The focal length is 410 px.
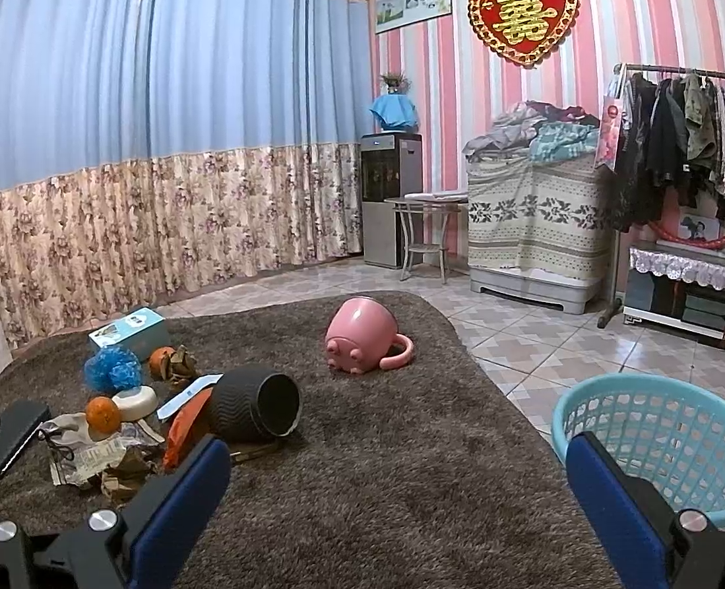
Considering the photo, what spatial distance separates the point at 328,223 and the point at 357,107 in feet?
3.291

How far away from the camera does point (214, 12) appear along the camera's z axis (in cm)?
217.1

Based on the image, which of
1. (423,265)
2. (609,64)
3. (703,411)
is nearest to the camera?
(703,411)

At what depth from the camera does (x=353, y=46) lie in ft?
9.688

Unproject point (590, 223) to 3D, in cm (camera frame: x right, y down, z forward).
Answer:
(112.7, -36.8, 178.7)

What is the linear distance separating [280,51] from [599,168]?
2294mm

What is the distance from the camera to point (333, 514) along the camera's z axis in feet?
0.871

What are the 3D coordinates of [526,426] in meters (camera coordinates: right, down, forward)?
(0.154, 0.125, 0.349)

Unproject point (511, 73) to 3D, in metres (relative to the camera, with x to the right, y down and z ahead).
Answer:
(0.955, -1.490, 2.293)

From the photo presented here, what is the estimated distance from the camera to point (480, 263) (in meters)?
2.306

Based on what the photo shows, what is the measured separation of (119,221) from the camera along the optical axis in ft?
7.013

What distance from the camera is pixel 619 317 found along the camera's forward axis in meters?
1.864

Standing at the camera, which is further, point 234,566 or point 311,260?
point 311,260

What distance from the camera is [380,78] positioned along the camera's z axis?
3041 mm

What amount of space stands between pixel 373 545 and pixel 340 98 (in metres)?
3.245

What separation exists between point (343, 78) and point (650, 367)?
2.922 m

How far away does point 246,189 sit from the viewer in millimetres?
2709

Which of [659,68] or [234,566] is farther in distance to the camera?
[659,68]

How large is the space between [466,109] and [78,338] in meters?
2.759

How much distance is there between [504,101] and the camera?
239.8cm

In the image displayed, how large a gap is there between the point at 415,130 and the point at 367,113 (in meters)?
0.494

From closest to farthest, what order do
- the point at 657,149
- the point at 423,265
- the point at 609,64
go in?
the point at 657,149 < the point at 609,64 < the point at 423,265

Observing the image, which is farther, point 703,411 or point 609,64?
point 609,64
